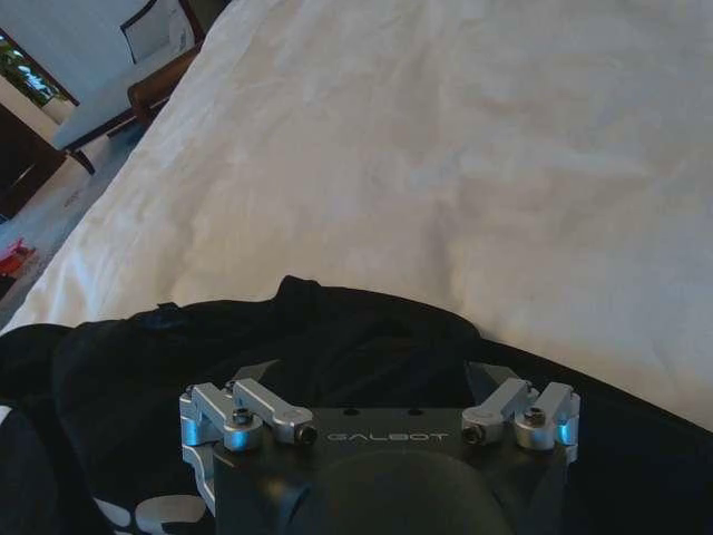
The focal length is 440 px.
the depth at the spot at pixel (478, 101) in meters? Reply in plain English. -> 0.386 m or so.
Tell me how far into the scene the spot at pixel (625, 426) sits, measured from the camera. Report lengths in meters. Reply in plain English. -> Somewhere near 0.178 m.
The spot at pixel (146, 67) vs the black T-shirt at pixel (146, 390), which is nearer the lens? Reply in plain English. -> The black T-shirt at pixel (146, 390) is nearer the lens.
Is the spot at pixel (59, 399) more in the foreground than the spot at pixel (575, 351)? -> no
Estimate the distance from the camera to the spot at pixel (319, 346). Report lengths in meters. Reply in plain English. -> Maybe 0.273 m.
